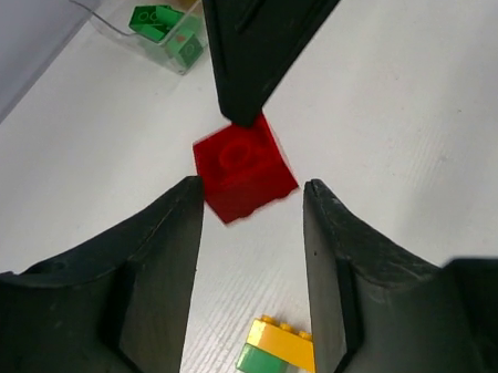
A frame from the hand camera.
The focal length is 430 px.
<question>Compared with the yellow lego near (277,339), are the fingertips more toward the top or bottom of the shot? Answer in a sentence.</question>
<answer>The fingertips are nearer the top of the shot than the yellow lego near (277,339).</answer>
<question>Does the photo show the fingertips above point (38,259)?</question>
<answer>Yes.</answer>
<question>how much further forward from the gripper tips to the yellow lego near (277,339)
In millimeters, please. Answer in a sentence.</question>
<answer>Counting only the direction the gripper points, the yellow lego near (277,339) is ahead of the jaw tips by 7 mm.</answer>
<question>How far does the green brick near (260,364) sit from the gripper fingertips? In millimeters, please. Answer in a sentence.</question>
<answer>The distance separating the green brick near (260,364) from the fingertips is 228 mm.</answer>
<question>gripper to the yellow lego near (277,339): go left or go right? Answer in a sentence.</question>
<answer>In this image, the yellow lego near (277,339) sits on the gripper's right.</answer>
